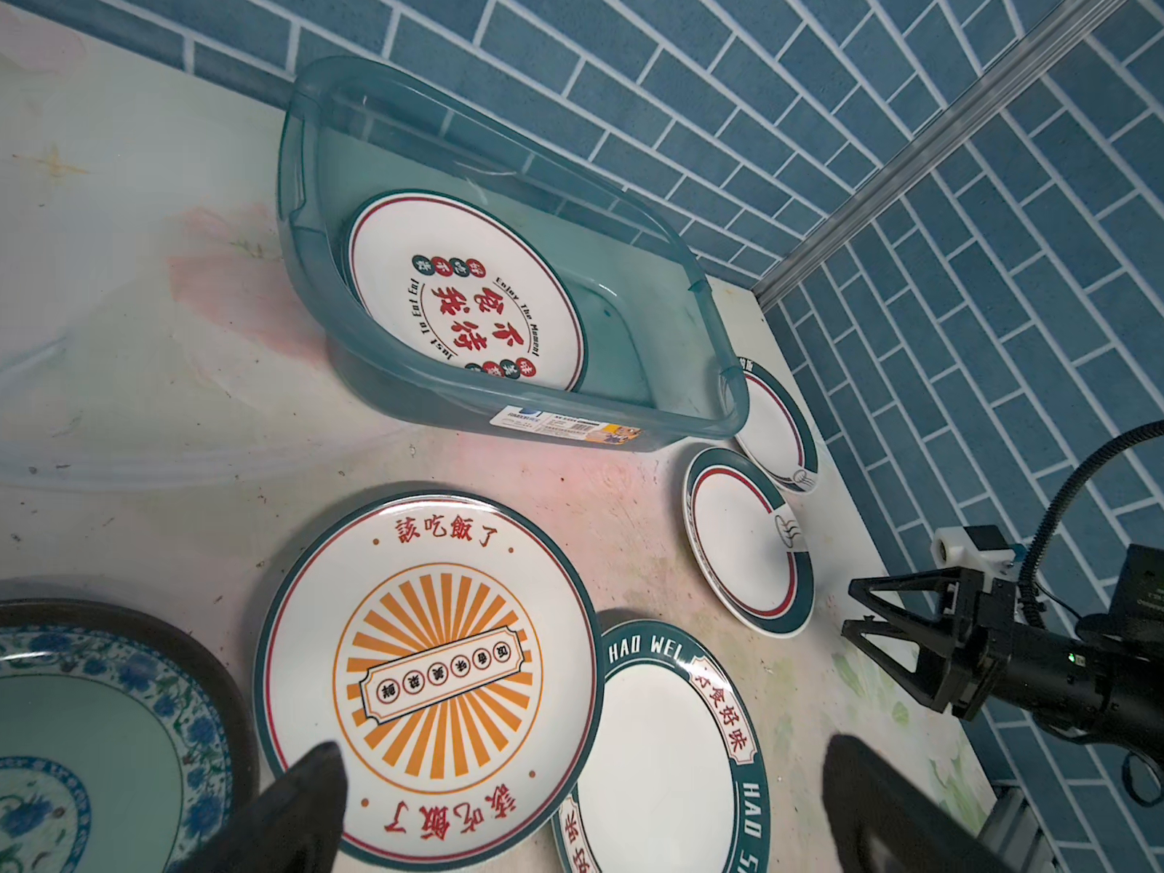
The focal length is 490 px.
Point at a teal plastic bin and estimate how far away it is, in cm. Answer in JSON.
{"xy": [618, 262], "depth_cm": 56.1}
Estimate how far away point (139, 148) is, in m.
0.304
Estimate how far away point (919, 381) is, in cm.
68.7
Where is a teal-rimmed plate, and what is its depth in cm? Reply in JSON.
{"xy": [667, 804], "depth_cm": 32.2}
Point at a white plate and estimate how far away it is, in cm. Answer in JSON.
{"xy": [429, 641], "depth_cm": 27.6}
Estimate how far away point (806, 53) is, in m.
0.509
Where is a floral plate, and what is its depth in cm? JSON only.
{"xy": [80, 759], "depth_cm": 18.5}
